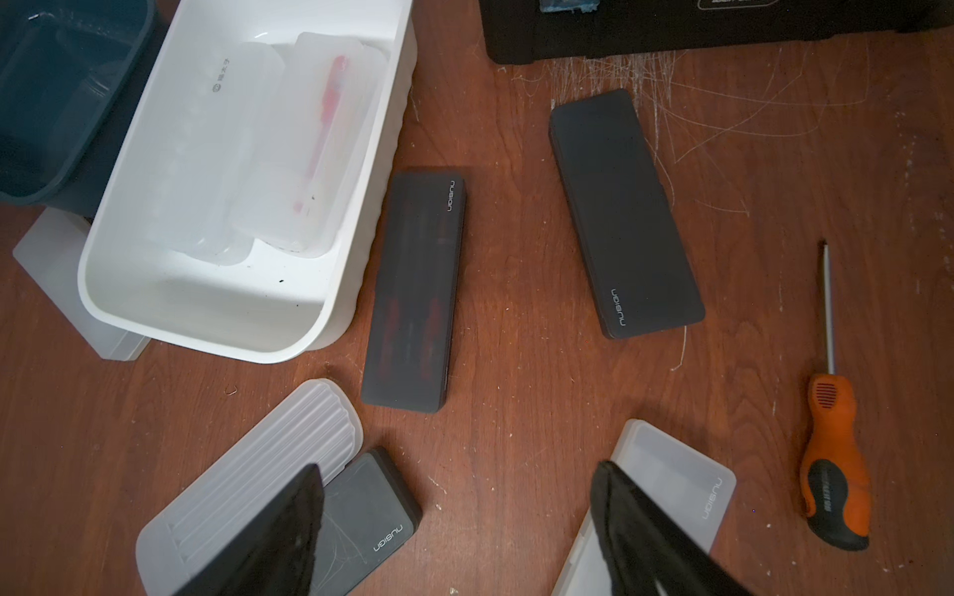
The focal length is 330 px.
> Tell me how far the end effector's fingertips are from the ribbed frosted case at (248, 490).
1: 76.6 cm
2: 46.4 cm
3: 28.1 cm
3
> Tell me how far the end effector's fingertips are from the black toolbox at (672, 32).
1: 70.6 cm
2: 37.5 cm
2
> Tell me how far the end effector's fingertips are from the white storage box at (205, 309).
1: 33.4 cm
2: 17.9 cm
3: 9.6 cm
4: 62.4 cm
1
> Tell me how far the end effector's fingertips are from the red pen at (331, 102).
1: 32.3 cm
2: 19.6 cm
1
> Tell me how far the end effector's fingertips are from the black pencil case at (413, 293).
1: 82.0 cm
2: 40.7 cm
3: 164.9 cm
4: 20.2 cm
4
> Tell me how far the end effector's fingertips are from the orange-handled screwdriver at (830, 453).
1: 41.7 cm
2: 18.5 cm
3: 27.8 cm
4: 12.3 cm
3
